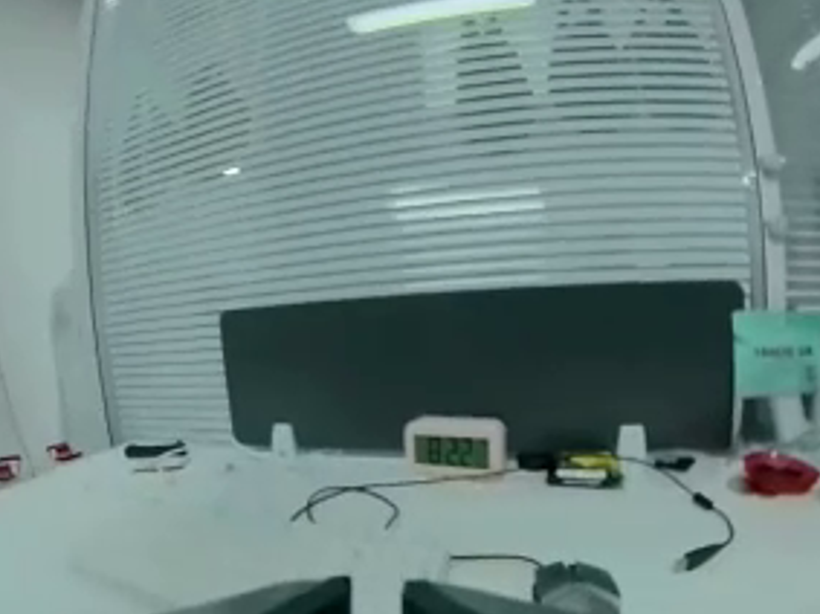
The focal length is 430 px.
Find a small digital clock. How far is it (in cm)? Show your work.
Pixel: (441, 441)
Edges: (407, 444), (505, 444)
Span in pixels = 505 - 407 = 98 px
Physical span ≈ 13.5 cm
Depth = focal length × physical span / span in pixels = 430 × 13.5 / 98 = 59.2 cm
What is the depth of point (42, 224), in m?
1.716
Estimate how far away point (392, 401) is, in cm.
65.0
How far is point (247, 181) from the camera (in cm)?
73.8
